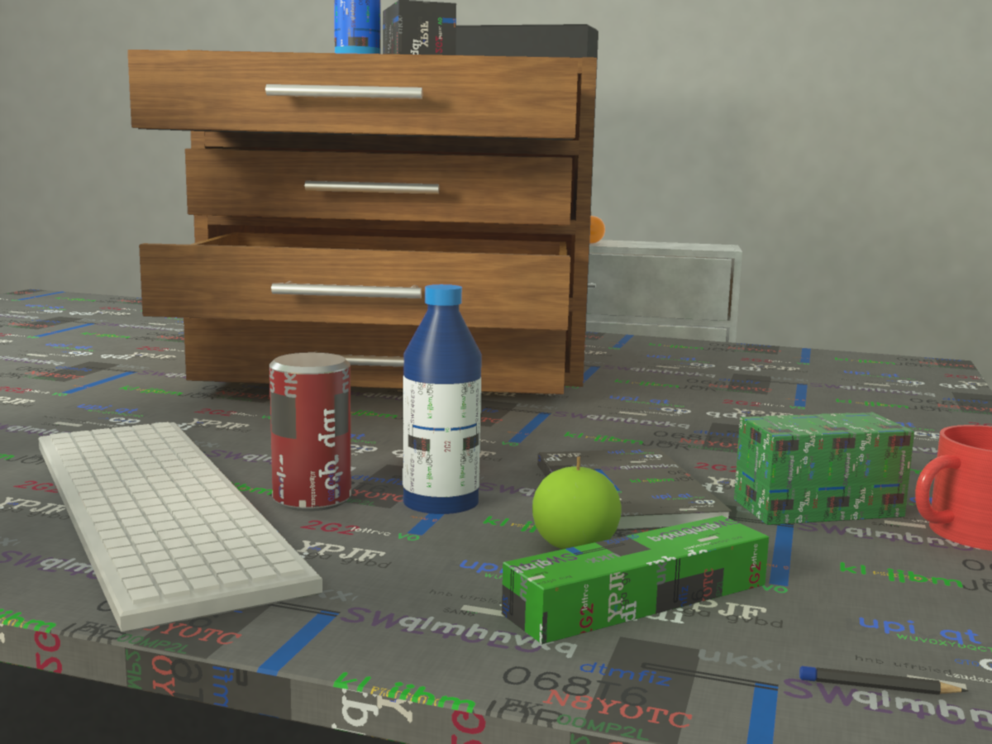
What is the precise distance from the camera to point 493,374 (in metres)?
1.209

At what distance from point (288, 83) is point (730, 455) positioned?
573 millimetres

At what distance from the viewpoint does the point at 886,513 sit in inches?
34.58

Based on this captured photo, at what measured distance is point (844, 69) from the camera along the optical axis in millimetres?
3274

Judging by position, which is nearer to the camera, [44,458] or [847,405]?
[44,458]

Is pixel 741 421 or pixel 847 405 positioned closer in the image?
pixel 741 421

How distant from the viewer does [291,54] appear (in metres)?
1.025

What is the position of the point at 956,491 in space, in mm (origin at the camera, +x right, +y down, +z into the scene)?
(363, 94, 824)

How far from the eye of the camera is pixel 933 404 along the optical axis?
1.281m

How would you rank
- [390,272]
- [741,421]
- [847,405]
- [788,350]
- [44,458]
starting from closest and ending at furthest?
[741,421]
[44,458]
[390,272]
[847,405]
[788,350]

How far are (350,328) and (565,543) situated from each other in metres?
0.519

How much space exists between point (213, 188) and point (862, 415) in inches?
29.67

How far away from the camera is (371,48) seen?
1341 millimetres

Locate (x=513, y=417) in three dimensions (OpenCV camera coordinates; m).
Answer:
(0.020, 0.051, 1.177)

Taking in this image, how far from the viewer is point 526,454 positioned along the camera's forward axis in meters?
1.037

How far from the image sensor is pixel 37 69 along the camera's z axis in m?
3.709

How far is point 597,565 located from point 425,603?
0.391 feet

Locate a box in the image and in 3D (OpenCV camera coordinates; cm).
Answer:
(631, 577), at (8.7, 13.2, 67.1)
